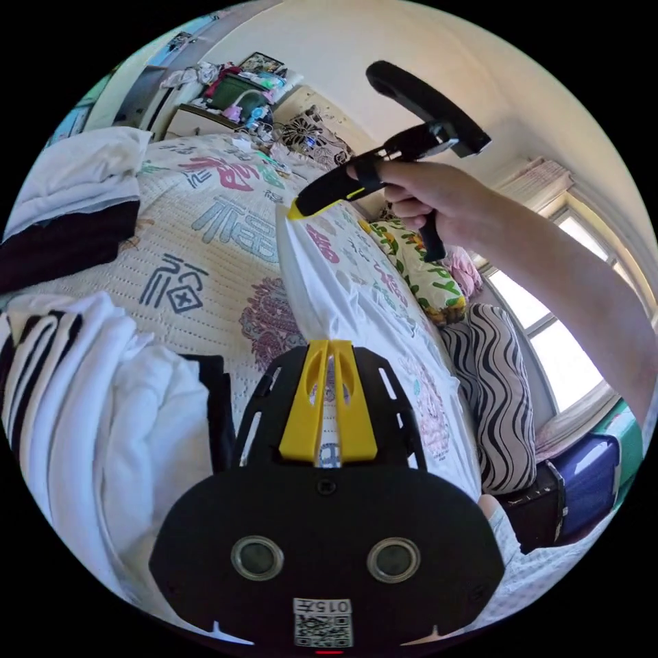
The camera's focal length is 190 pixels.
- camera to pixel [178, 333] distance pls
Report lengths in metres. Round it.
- 0.12m
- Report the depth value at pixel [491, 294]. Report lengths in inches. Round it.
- 45in
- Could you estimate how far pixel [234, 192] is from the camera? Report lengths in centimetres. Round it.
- 27cm
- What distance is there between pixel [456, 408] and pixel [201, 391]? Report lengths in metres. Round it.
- 0.63m
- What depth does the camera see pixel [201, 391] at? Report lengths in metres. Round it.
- 0.08m
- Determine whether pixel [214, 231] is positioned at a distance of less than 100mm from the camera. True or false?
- False
